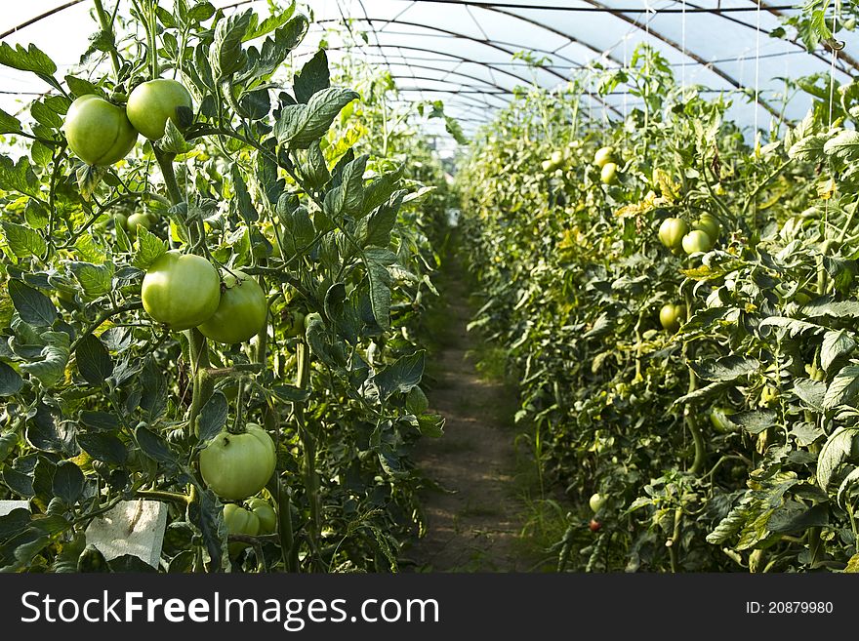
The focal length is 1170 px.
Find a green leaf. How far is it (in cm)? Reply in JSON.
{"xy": [311, 117], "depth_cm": 115.4}
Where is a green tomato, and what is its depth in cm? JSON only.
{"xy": [181, 290], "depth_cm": 113.2}
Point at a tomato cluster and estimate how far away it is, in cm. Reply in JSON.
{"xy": [124, 125], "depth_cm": 120.5}
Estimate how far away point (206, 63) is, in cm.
118.3
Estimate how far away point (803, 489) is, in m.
1.691
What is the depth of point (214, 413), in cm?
118.0
